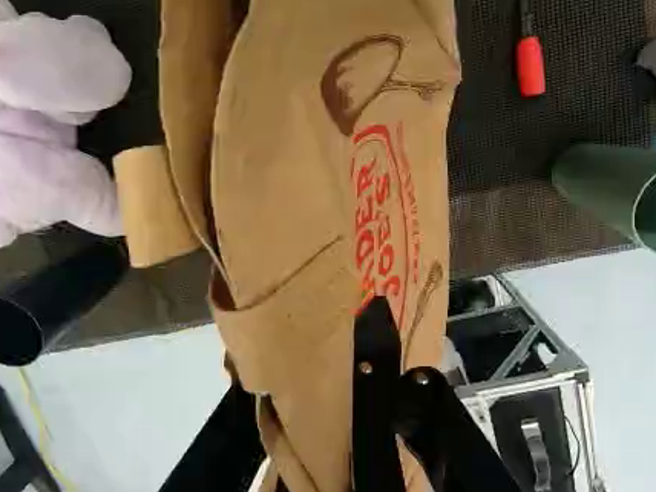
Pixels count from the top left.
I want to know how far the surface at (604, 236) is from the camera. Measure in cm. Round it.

approximately 47 centimetres

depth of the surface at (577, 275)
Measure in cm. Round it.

approximately 114 centimetres

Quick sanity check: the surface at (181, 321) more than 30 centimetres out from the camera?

yes

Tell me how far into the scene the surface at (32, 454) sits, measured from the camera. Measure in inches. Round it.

approximately 62 inches

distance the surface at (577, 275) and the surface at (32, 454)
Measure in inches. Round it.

approximately 87 inches

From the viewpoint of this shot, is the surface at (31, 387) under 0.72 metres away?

no

